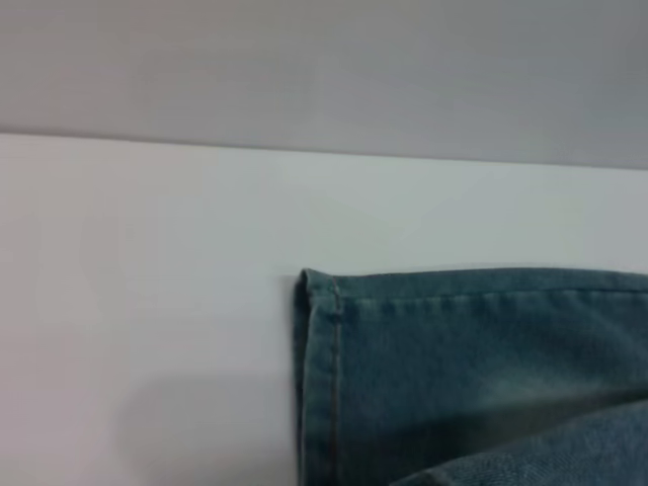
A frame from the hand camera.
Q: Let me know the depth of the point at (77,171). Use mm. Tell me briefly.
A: Looking through the camera, the point at (77,171) is about 366 mm away.
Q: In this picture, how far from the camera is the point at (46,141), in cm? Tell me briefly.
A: Seen from the camera, the point at (46,141) lies at a depth of 37.6 cm.
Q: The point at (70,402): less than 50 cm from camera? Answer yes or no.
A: yes
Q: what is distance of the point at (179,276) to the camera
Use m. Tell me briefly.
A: Seen from the camera, the point at (179,276) lies at a depth of 0.333 m.
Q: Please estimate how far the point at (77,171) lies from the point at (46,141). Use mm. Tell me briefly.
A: As the crow flies, the point at (77,171) to the point at (46,141) is 32 mm.
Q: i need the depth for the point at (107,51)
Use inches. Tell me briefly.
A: The point at (107,51) sits 13.1 in from the camera.
